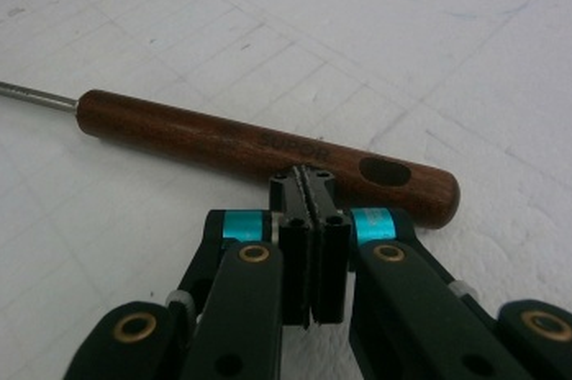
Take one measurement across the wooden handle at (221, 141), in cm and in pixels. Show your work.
Actual size ≈ 12.5 cm
Edges: (79, 104), (458, 204)
Apparent size = √((458 - 79)² + (204 - 104)²) = 392 px
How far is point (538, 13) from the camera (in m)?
0.16
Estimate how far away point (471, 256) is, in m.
0.10
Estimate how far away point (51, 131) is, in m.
0.14
